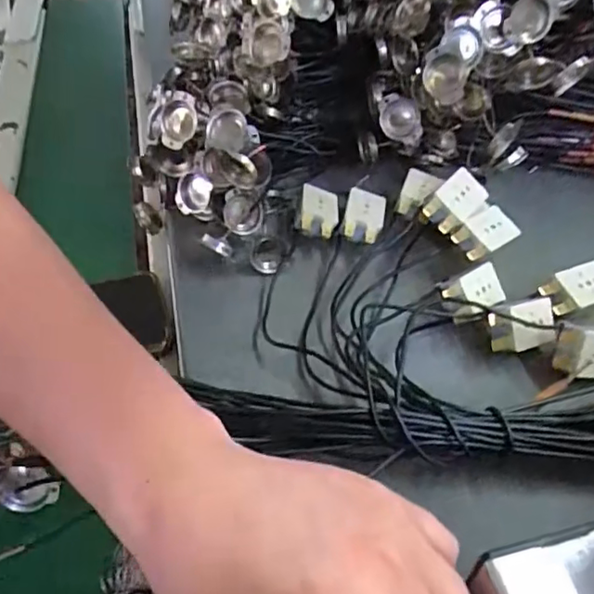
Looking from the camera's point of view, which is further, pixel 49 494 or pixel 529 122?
pixel 529 122

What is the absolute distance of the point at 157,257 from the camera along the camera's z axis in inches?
18.39

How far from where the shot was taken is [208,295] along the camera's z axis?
0.403m

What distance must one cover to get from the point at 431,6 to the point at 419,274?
208 millimetres

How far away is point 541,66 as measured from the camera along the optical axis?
0.397 metres

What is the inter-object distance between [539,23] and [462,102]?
6.9 centimetres

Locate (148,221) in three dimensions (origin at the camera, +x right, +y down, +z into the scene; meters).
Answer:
(-0.114, -0.058, 0.456)

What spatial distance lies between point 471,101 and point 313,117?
0.132 meters

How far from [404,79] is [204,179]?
20.1cm

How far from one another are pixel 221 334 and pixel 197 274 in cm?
6.6

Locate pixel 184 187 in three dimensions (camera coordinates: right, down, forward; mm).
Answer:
(-79, -77, 420)

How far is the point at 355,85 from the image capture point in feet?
1.643

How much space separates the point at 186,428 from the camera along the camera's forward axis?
22.7 centimetres

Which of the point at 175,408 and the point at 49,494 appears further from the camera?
the point at 49,494

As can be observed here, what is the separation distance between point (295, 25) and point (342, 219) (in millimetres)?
148

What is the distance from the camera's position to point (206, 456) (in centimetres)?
22.3

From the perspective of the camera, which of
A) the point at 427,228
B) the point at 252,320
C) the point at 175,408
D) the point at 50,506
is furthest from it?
the point at 427,228

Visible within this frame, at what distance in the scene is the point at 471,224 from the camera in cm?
40.1

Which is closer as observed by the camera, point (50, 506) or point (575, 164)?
point (50, 506)

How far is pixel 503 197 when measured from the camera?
1.780ft

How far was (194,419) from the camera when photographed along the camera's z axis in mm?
232

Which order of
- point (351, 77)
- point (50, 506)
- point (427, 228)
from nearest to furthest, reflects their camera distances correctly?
1. point (50, 506)
2. point (427, 228)
3. point (351, 77)

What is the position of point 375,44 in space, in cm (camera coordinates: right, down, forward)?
(6.6, -21.4, 50.2)
